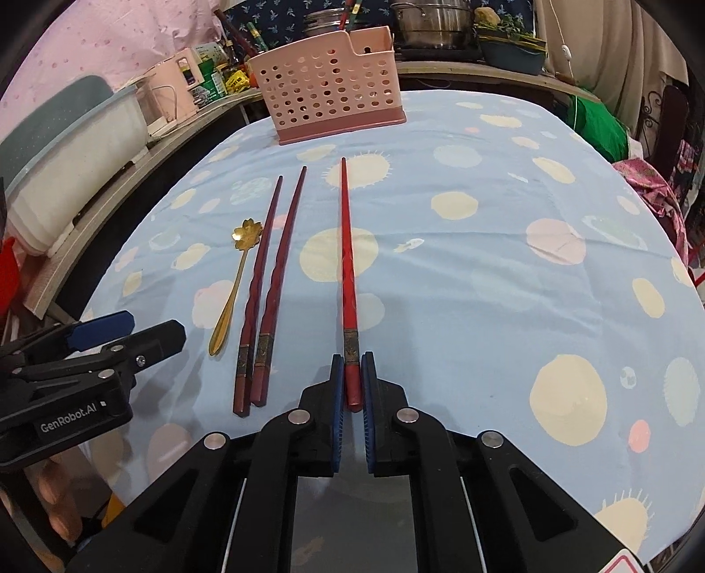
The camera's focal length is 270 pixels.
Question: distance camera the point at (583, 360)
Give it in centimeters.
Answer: 10.1 centimeters

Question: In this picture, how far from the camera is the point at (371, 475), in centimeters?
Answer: 9.8 centimeters

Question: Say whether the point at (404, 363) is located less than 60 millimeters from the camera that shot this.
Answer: no

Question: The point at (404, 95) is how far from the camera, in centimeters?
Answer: 40.9 centimeters

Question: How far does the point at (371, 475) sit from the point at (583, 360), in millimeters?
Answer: 119 millimeters

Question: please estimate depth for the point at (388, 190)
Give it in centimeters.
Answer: 21.1 centimeters

